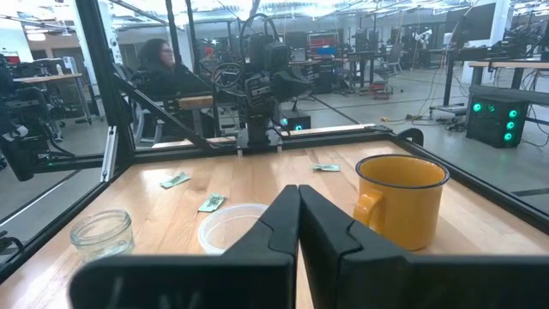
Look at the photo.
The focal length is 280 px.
lateral move to align with the handle at (371, 198)	Right by 10.2 cm.
the handle at (371, 198) forward distance from tips along the gripper's pointing direction	19.1 cm.
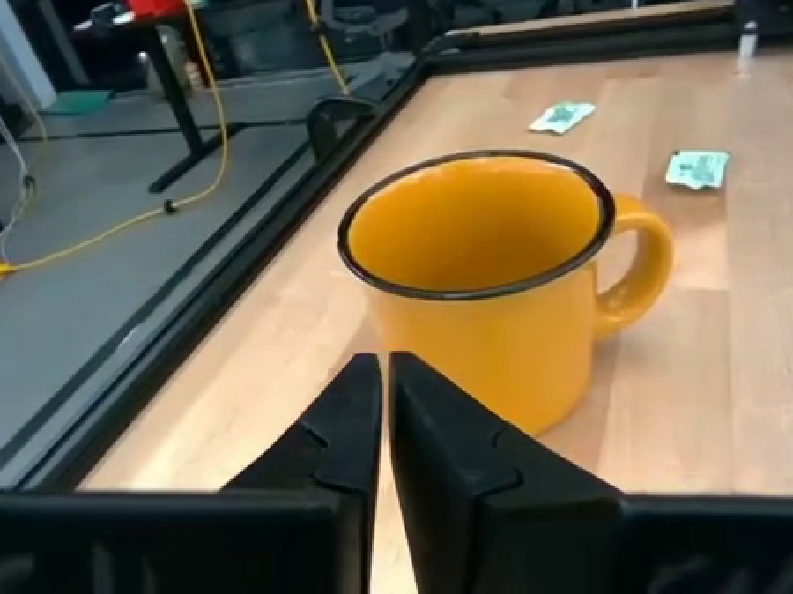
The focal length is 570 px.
lateral move to align with the green-and-white paper stevia sachet at (698, 168)	Right by 24.2 cm.
the green-and-white paper stevia sachet at (698, 168) forward distance from tips along the gripper's pointing direction	29.9 cm.
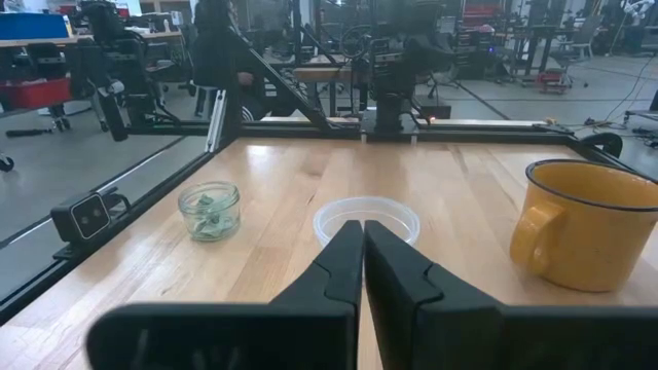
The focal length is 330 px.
lateral move to align with the jar at (209, 200)	Left by 16.3 cm.
the plastic tub at (362, 209) forward distance from tips along the gripper's pointing direction	25.0 cm.
